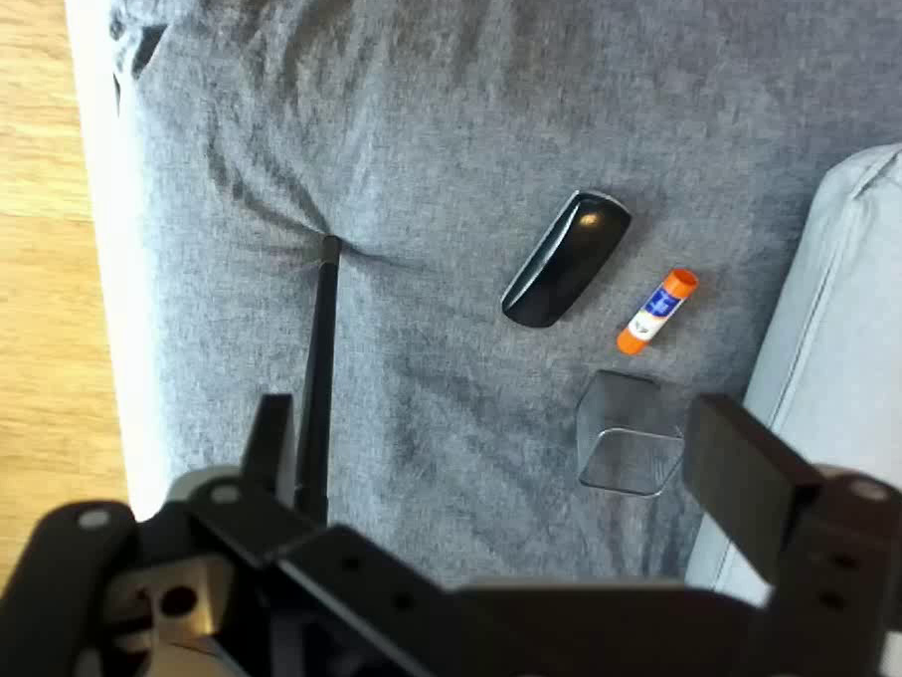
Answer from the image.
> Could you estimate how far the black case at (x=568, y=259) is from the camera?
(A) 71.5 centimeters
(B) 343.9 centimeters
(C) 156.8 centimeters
(A)
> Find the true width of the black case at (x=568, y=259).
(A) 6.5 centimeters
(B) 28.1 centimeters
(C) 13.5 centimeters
(A)
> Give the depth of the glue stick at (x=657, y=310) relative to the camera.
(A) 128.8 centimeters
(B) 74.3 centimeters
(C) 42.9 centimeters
(B)
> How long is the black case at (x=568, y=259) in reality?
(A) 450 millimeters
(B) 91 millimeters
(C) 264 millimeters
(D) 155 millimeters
(D)
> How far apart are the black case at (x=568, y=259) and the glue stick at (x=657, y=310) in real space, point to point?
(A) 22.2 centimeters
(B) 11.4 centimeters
(B)
